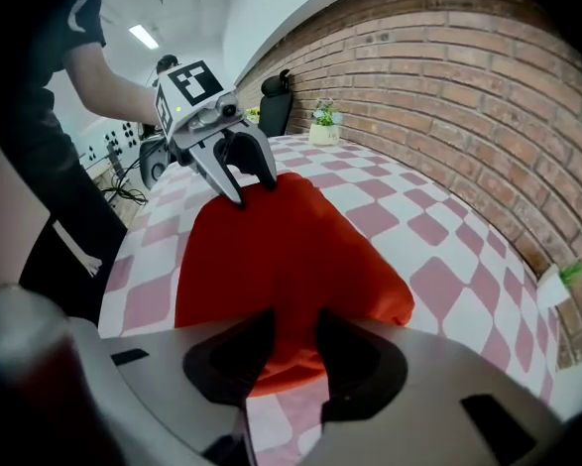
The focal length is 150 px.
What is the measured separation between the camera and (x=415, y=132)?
1.093ft

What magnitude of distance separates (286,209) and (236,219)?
0.205 ft

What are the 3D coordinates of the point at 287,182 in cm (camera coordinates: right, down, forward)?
(-0.6, -7.5, 21.8)

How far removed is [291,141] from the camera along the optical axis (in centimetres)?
60.7

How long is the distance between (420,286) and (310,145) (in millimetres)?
588

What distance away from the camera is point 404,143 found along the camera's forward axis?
0.386 meters

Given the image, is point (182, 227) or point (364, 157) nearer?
point (182, 227)

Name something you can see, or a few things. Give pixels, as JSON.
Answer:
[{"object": "fabric", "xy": [272, 247]}]

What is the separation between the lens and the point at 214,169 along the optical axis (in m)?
0.165

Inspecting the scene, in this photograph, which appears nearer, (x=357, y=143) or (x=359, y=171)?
(x=359, y=171)

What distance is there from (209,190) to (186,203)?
5.9 cm

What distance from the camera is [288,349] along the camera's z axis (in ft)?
0.311

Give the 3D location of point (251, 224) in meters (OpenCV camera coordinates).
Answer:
(-0.047, -0.010, 0.173)

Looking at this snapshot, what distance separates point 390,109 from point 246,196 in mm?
575

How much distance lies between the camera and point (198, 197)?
29.9 centimetres

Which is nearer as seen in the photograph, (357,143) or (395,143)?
(395,143)

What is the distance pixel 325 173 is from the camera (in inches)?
13.79

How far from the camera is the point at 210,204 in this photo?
0.649 feet
